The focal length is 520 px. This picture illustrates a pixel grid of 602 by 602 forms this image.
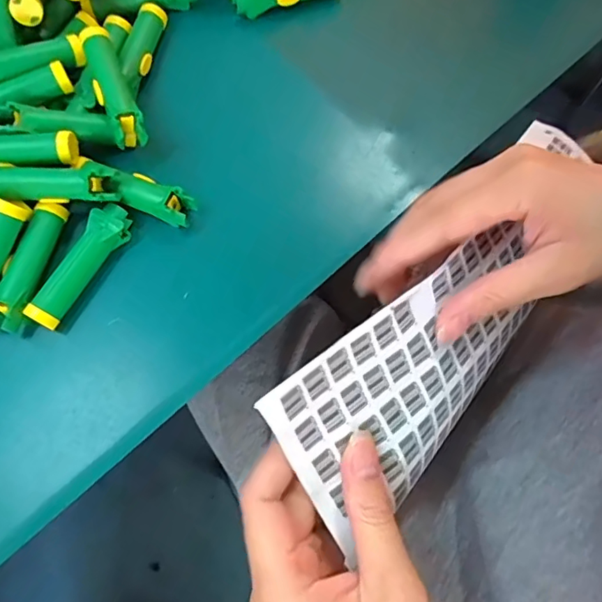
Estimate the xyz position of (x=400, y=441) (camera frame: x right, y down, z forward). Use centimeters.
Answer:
(4.7, 6.6, 24.8)

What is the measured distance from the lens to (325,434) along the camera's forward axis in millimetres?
234

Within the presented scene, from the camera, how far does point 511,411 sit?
359mm

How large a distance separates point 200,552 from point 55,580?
25.0cm

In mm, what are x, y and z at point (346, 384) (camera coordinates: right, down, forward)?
(20, 37, 233)

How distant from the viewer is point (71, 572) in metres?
0.915

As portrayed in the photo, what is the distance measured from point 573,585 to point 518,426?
0.348ft

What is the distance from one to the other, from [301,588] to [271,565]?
15mm

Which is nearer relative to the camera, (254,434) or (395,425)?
(395,425)

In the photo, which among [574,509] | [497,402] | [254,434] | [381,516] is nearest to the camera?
[381,516]

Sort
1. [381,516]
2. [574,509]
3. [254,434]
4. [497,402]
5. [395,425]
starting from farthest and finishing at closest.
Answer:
[254,434]
[497,402]
[574,509]
[395,425]
[381,516]

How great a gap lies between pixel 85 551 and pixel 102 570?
4.6cm

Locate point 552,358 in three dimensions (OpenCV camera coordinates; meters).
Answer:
(0.181, 0.041, 0.381)

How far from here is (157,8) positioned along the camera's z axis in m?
0.352

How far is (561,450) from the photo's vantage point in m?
0.322

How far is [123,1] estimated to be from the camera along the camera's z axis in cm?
35.8

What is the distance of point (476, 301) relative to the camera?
0.798 ft

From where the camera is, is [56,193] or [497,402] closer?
[56,193]

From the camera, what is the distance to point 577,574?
0.261 metres

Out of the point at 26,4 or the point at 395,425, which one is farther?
the point at 26,4

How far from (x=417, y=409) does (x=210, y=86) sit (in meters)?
0.267

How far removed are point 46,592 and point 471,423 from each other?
0.883 metres

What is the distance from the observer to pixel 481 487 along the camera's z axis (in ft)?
1.068
